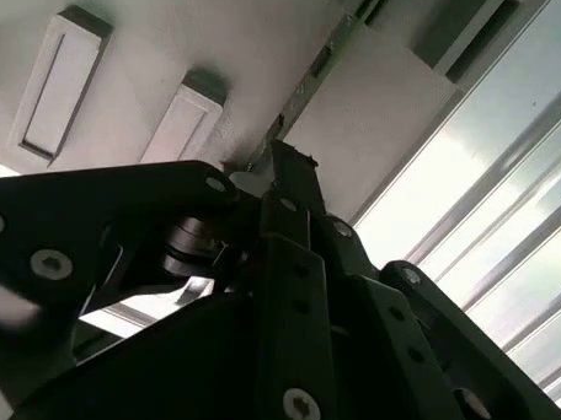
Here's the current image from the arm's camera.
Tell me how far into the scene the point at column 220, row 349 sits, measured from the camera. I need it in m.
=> 0.078 metres
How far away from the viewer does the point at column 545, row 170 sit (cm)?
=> 21.4 centimetres
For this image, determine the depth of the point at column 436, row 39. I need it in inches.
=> 6.5 inches
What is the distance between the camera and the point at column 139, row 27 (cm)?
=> 16.9 centimetres
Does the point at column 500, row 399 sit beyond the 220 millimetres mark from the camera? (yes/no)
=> No
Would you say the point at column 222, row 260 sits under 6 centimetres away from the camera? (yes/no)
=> No
